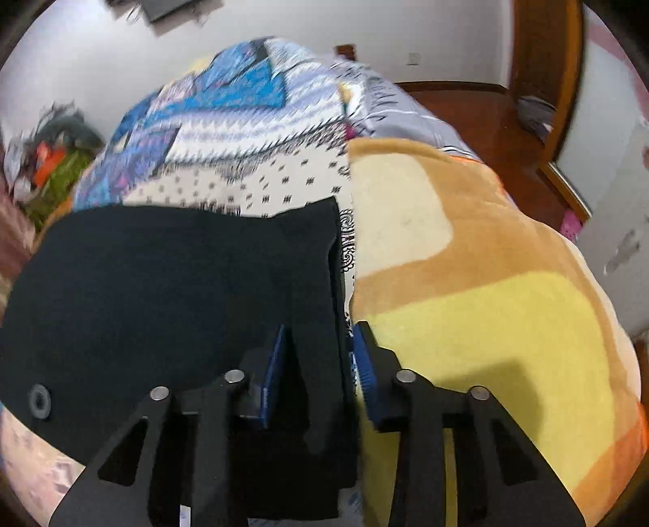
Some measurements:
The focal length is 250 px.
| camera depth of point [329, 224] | 16.9 centimeters |
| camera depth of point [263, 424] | 6.5 centimeters |
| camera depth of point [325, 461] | 9.2 centimeters |
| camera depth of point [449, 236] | 14.5 centimeters |
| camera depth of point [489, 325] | 10.4 centimeters |
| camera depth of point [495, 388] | 8.9 centimeters |
